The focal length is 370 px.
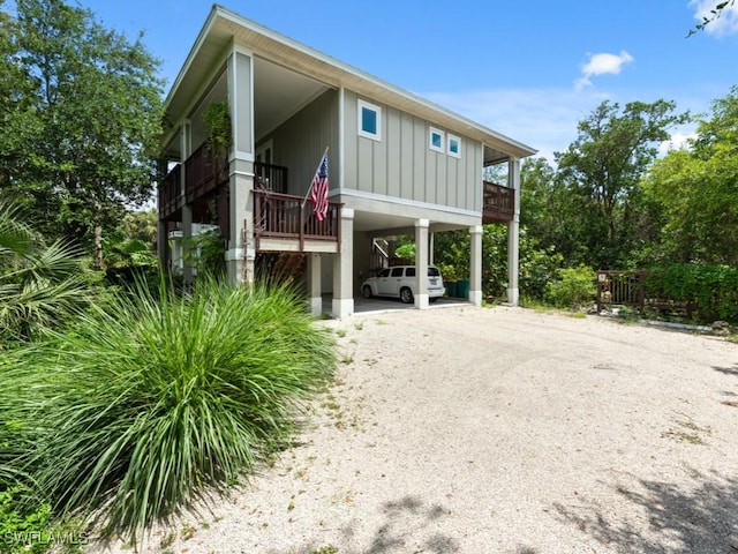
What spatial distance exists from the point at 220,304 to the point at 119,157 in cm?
906

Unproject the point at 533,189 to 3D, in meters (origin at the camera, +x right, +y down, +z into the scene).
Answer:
(10.90, -5.78, 24.62)

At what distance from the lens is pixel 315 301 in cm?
1055

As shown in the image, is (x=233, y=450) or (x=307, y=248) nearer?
(x=233, y=450)

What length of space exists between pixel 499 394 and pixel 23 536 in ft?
16.2

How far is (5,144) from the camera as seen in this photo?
881 cm

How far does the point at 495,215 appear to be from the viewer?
15148 mm

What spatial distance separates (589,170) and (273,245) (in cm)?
1963

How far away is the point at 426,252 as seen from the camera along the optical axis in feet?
42.2

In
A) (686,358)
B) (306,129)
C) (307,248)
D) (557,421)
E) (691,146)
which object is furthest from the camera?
(691,146)

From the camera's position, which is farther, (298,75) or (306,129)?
(306,129)

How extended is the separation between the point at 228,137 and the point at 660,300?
13.7 m

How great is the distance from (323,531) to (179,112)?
14262 mm

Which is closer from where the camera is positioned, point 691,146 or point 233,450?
point 233,450

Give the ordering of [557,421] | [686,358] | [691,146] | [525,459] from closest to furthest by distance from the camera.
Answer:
[525,459] → [557,421] → [686,358] → [691,146]

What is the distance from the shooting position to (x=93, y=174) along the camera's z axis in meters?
10.6

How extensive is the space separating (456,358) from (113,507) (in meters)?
5.39

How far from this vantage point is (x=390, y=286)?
15.5 metres

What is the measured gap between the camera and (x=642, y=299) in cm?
1227

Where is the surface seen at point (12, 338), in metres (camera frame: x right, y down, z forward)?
(-4.80, 0.83, 4.99)

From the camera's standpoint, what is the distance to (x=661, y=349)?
787cm

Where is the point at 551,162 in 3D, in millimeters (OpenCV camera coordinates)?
(11465, -7197, 23281)

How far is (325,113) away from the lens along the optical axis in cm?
1088
